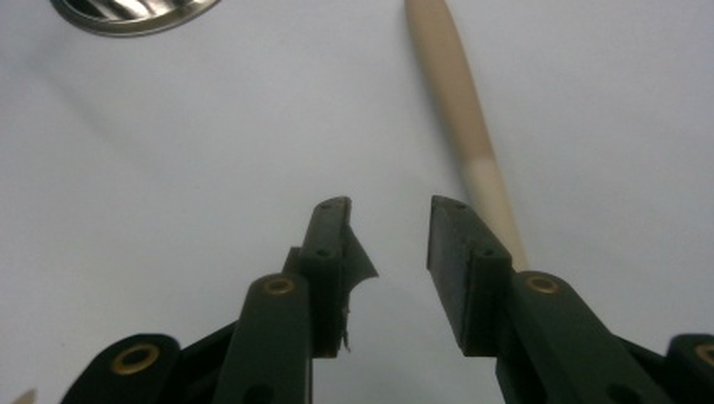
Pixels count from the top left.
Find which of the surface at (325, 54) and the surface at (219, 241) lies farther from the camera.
surface at (325, 54)
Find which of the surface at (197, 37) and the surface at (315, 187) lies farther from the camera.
surface at (197, 37)
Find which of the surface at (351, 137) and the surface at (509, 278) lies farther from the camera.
surface at (351, 137)
